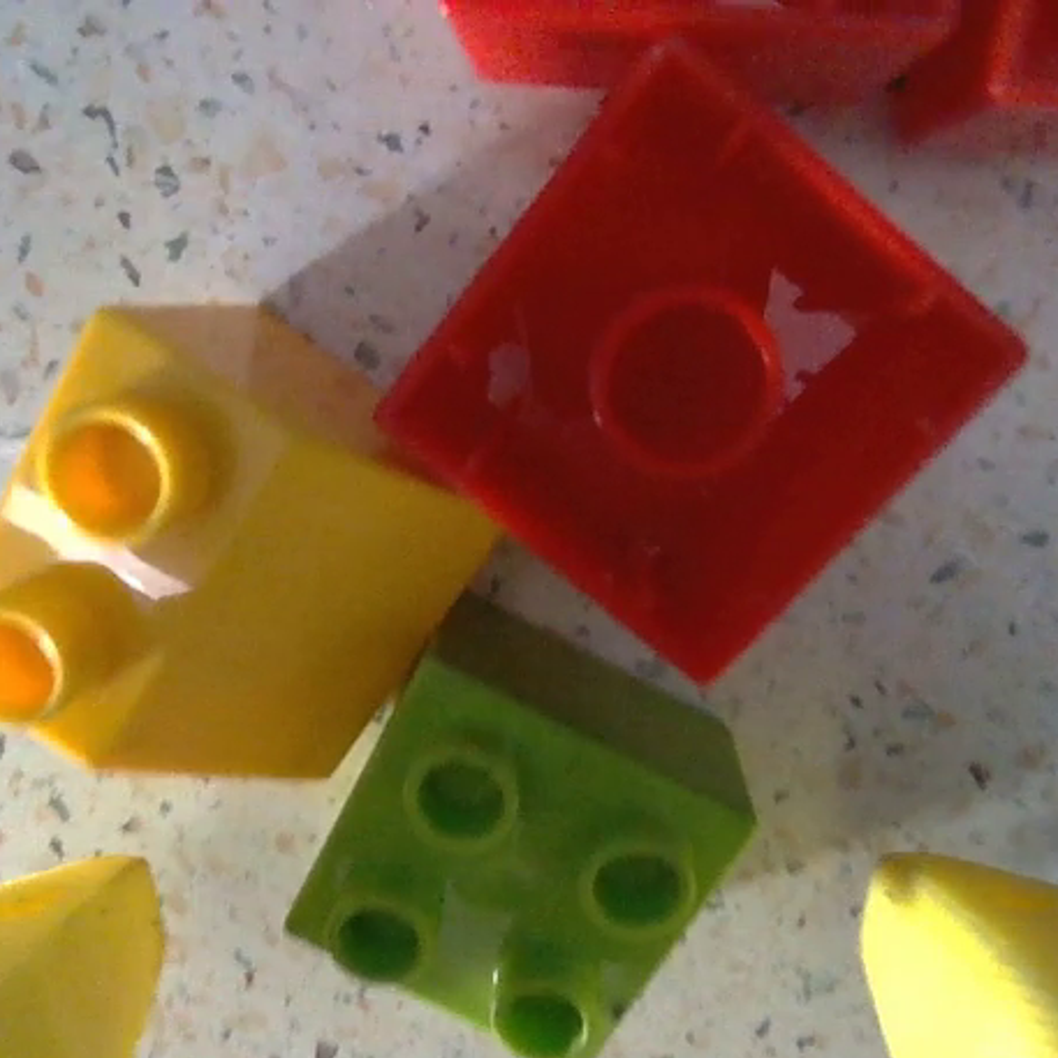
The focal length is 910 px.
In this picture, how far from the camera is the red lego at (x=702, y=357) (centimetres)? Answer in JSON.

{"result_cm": 6.3}

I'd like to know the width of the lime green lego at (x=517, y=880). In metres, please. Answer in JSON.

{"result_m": 0.030}

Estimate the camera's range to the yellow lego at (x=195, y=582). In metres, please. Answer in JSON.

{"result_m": 0.063}

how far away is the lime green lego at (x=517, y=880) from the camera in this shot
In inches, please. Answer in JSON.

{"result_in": 3.1}

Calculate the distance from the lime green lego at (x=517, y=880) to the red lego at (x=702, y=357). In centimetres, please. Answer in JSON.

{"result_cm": 4.6}

